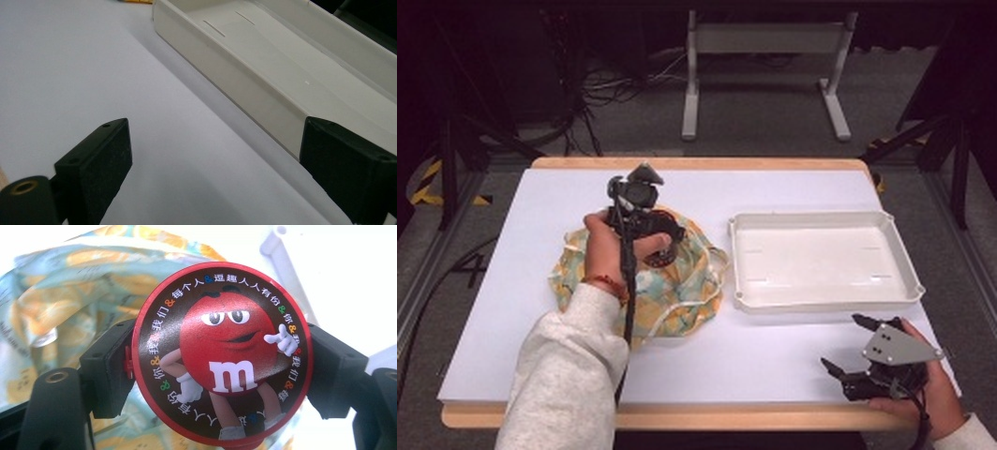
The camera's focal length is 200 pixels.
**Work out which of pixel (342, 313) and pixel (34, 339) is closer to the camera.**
pixel (34, 339)

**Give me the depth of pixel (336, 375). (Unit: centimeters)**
7 cm

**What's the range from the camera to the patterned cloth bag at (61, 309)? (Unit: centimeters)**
16 cm

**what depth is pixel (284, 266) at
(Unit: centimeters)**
23 cm

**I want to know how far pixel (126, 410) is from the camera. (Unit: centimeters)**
19 cm

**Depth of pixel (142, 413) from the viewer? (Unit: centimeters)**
20 cm

